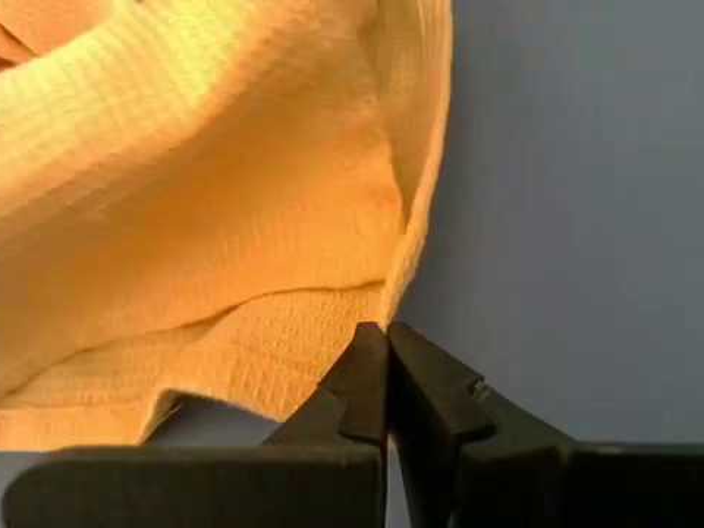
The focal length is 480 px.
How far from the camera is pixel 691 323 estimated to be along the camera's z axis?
0.109 meters

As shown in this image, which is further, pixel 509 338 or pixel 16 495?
pixel 509 338

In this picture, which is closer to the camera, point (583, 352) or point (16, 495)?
point (16, 495)

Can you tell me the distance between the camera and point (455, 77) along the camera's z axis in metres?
0.162

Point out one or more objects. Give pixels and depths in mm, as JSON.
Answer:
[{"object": "towel", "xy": [157, 220], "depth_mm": 125}, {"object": "blue table", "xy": [627, 191], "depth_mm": 127}]

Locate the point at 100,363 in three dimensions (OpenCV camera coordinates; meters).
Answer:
(-0.076, 0.030, 0.140)

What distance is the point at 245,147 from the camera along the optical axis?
12.3 centimetres

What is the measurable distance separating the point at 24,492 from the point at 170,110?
9.4cm

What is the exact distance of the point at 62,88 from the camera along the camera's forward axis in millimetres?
109

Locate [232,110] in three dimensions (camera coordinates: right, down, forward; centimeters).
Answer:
(-2.9, -3.7, 11.3)

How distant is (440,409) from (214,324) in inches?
3.49

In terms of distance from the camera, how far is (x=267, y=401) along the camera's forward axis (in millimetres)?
114

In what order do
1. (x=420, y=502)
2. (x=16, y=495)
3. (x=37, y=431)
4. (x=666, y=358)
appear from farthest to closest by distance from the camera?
(x=37, y=431) > (x=666, y=358) > (x=420, y=502) > (x=16, y=495)

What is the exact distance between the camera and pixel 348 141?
0.133 meters

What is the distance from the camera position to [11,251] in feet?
0.373

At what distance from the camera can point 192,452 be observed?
0.035 m

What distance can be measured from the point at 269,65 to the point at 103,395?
0.344 feet

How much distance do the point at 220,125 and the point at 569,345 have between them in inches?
3.90
